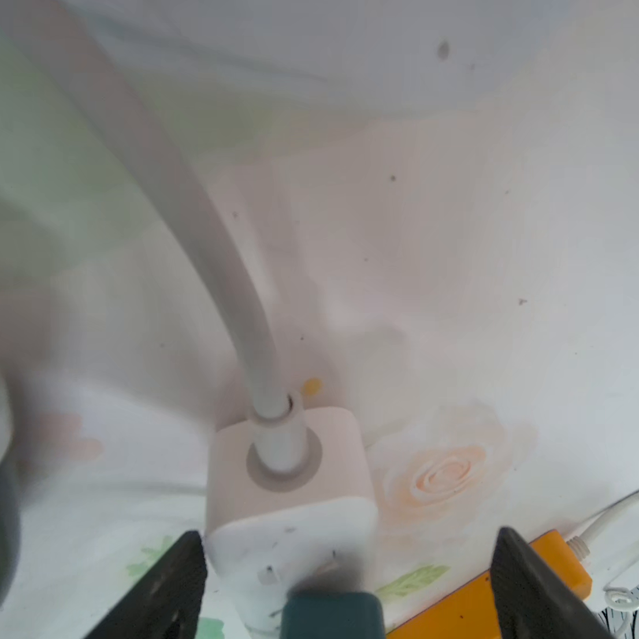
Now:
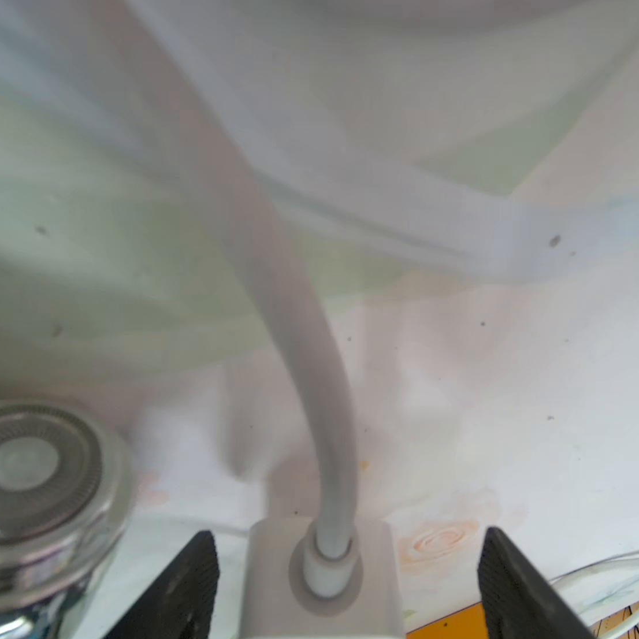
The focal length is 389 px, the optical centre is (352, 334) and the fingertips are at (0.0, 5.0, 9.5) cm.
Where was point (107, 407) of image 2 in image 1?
out of view
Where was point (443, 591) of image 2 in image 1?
[471, 539]
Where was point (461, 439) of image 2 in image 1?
[423, 347]
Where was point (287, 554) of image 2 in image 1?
[241, 456]
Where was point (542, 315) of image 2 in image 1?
[462, 161]
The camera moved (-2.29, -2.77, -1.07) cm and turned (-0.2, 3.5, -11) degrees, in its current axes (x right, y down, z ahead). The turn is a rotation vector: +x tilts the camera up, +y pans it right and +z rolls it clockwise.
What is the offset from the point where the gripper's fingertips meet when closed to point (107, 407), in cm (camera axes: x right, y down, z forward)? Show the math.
Match in image 1: out of view, so can't triangulate
Estimated depth ~ 7.9 cm
Right of the camera = (x - centre x) * depth / focal length = (107 - 352) * 7.9 / 389 = -5.0 cm
Down from the camera = (y - centre y) * depth / focal length = (407 - 334) * 7.9 / 389 = 1.5 cm
Offset = (right, down, depth) - fingertips = (-5.0, 1.5, 7.9) - (0.0, 5.0, 9.5) = (-5.0, -3.5, -1.6) cm
Between the fingers? no
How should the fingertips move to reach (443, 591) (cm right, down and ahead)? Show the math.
Match in image 1: (471, 539)
Lens distortion: small, but non-square pixels can throw off triangulation
Estimated depth ~ 23.4 cm
Right of the camera ~ 5.5 cm
Down from the camera ~ 14.5 cm
Offset = (right, down, depth) - fingertips = (5.5, 14.5, 23.4) - (0.0, 5.0, 9.5) = (5.5, 9.5, 13.9) cm
Between the fingers? no
